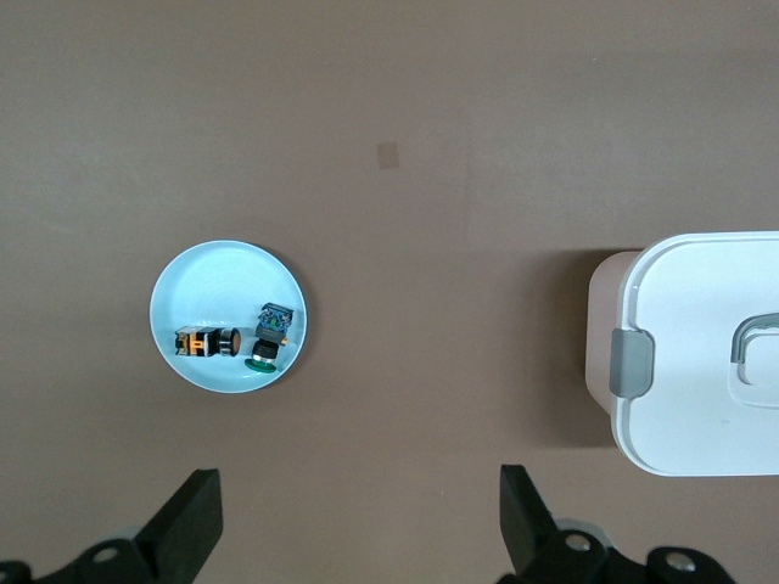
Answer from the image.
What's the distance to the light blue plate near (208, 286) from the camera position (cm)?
around 57 cm
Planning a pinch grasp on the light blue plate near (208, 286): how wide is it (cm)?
around 19 cm
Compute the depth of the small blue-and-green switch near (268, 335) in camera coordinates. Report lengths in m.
around 0.55 m
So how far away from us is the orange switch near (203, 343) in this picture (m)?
around 0.54 m
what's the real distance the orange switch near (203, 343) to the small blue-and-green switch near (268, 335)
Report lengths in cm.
around 7 cm
